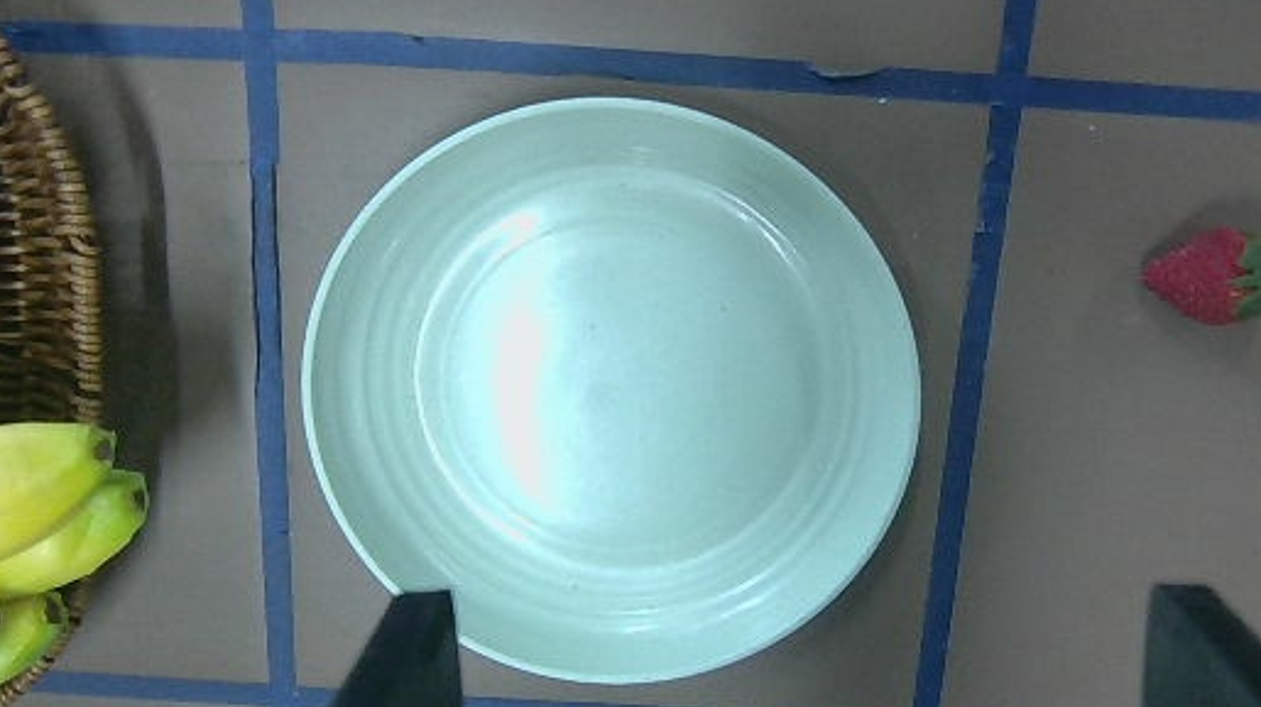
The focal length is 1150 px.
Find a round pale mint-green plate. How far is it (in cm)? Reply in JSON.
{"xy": [613, 377], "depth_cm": 38.5}
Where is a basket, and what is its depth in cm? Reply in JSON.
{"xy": [15, 353], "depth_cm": 38.2}
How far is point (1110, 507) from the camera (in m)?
0.41
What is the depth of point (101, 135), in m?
0.37
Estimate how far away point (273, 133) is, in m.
0.37
